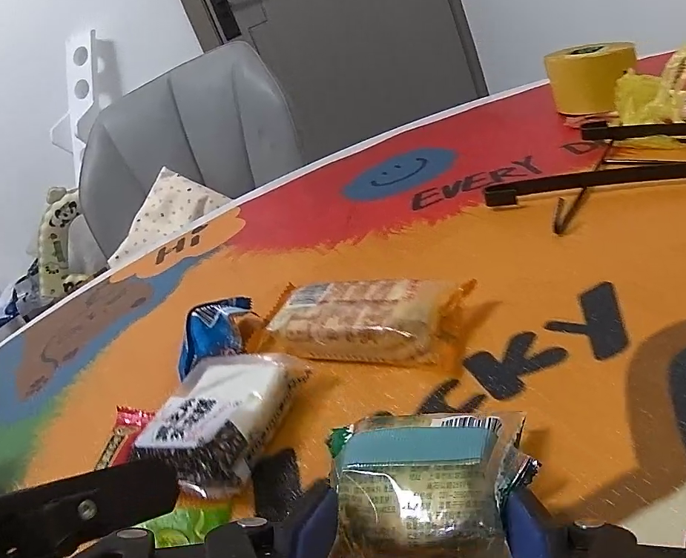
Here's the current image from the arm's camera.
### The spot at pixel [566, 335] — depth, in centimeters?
21.2

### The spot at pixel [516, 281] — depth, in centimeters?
25.6

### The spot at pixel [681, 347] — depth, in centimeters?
18.0

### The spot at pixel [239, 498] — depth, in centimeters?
20.8

